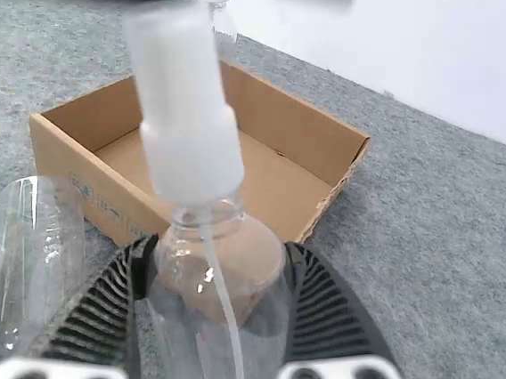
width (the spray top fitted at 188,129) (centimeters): 1.8
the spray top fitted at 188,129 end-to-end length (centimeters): 4.3
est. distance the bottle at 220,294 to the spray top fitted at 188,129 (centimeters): 4.0
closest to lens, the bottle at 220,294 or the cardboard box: bottle
